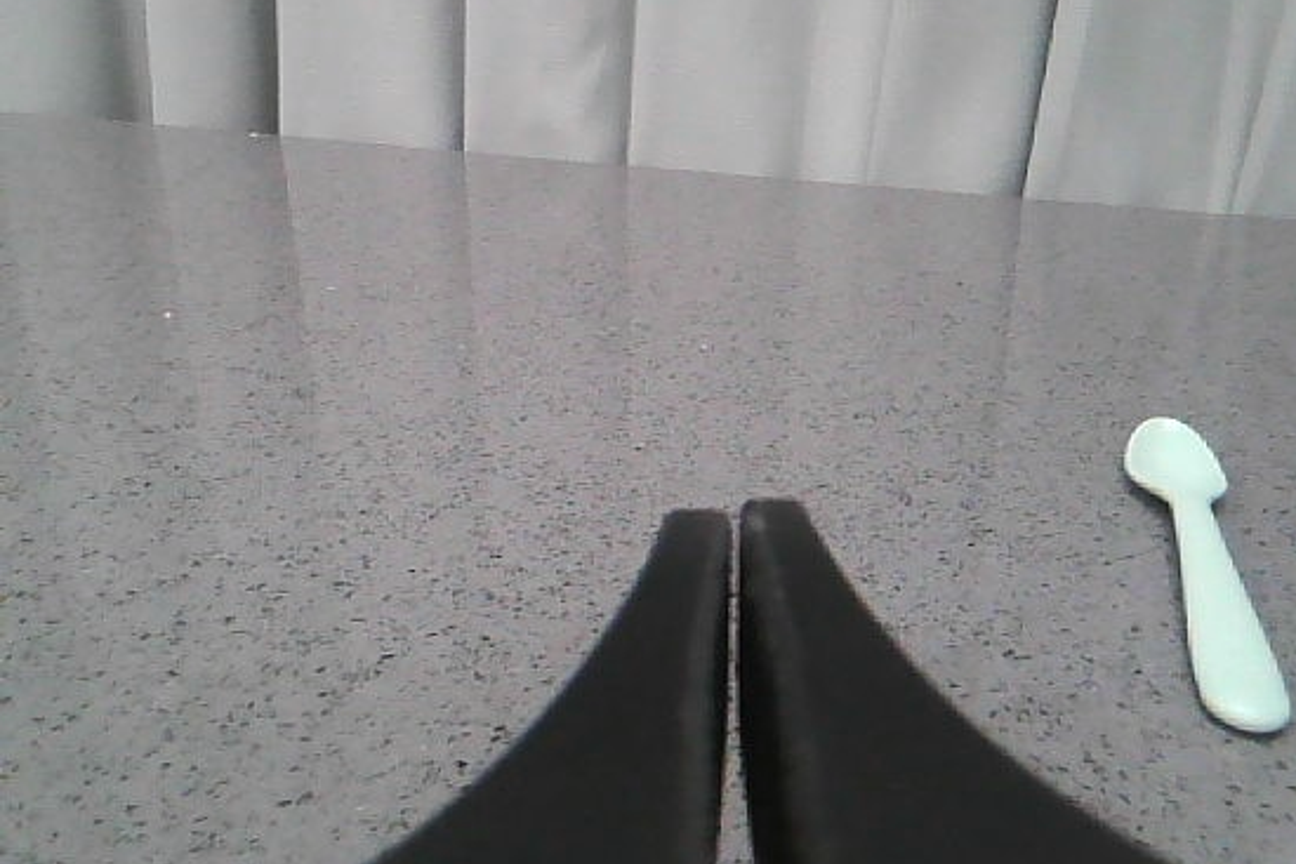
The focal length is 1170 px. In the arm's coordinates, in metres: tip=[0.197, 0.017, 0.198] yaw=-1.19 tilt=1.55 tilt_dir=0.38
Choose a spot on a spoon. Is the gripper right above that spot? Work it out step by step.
Spoon: at (1207, 587)
Going straight down, the gripper lands: below the image
Gap right in the image ≈ 0.143 m
Gap up in the image ≈ 0.177 m
Image right, in the arm's axes = (cos(yaw), sin(yaw)) = (cos(-1.19), sin(-1.19)) = (0.372, -0.928)
Image up, in the arm's axes = (-sin(yaw), cos(yaw)) = (0.928, 0.372)
Move = gap right × image right + gap up × image up = 0.143 × (0.372, -0.928) + 0.177 × (0.928, 0.372) = (0.217, -0.067) m
New position = tip + move = (0.197, 0.017) + (0.217, -0.067) = (0.414, -0.050) m
Length of the move = √(0.217² + (-0.067)²) = 0.227 m
Lined up (within 0.02 m)? 0.227 ≥ 0.02, so no
